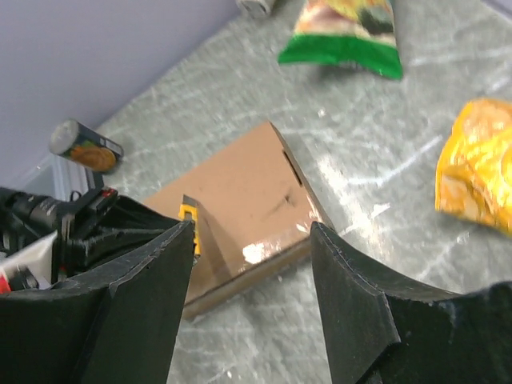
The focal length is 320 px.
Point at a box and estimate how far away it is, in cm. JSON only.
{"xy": [258, 207], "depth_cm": 41.1}
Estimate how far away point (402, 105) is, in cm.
44.3
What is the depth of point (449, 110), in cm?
41.4
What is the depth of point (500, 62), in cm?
40.7
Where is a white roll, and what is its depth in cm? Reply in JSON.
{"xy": [260, 12], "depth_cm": 60.3}
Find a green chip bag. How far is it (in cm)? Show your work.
Pixel: (337, 31)
Edge pixels: (295, 26), (395, 39)
Apparent span = sqrt((395 - 295)^2 + (39 - 26)^2) = 101 px
True span ≈ 14.1 cm
Distance from the camera = focal length * true span / apparent span = 320 * 14.1 / 101 = 44.7 cm
